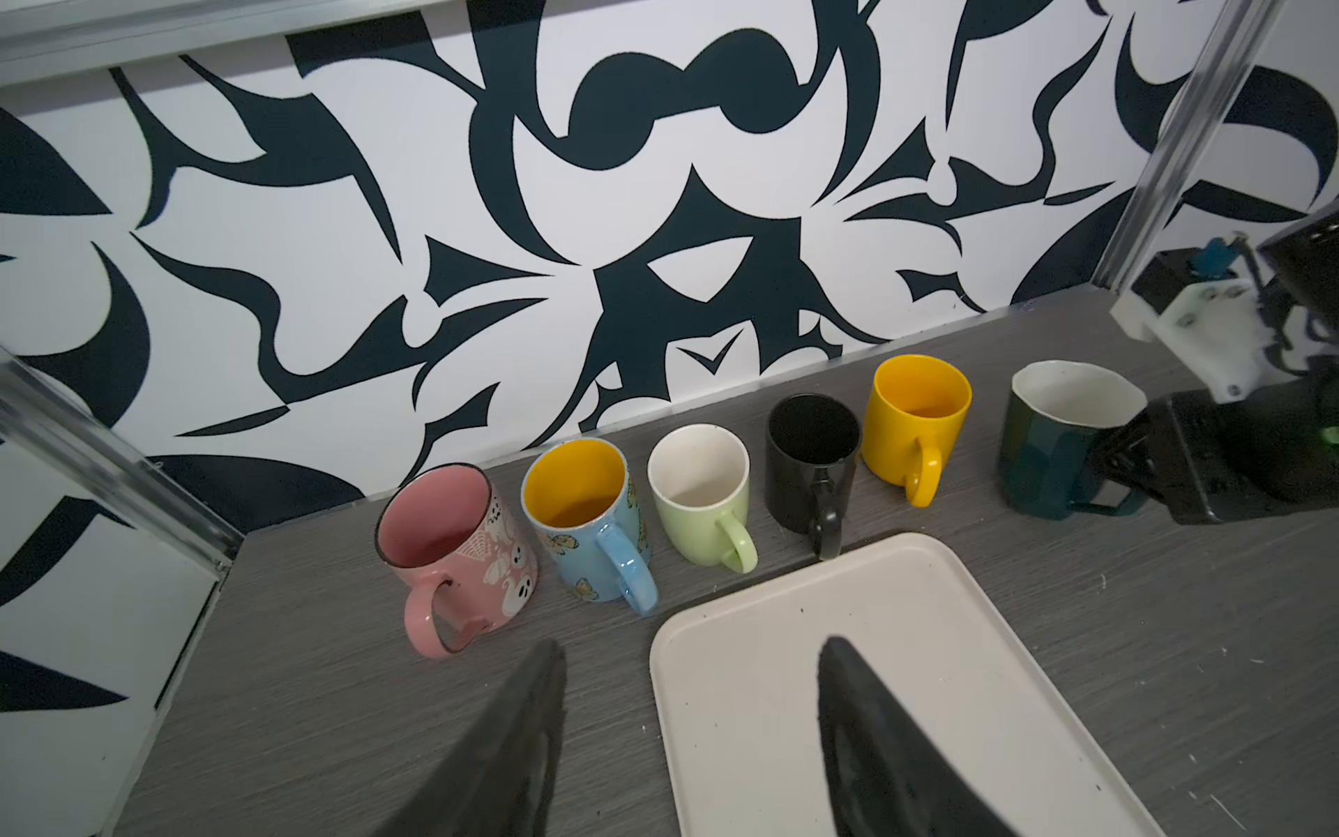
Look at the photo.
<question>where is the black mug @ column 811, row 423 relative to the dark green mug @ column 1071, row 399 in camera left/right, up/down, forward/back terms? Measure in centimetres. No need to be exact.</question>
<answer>Left by 21 cm, down by 2 cm, forward by 4 cm.</answer>
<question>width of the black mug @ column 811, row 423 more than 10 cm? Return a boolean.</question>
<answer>False</answer>
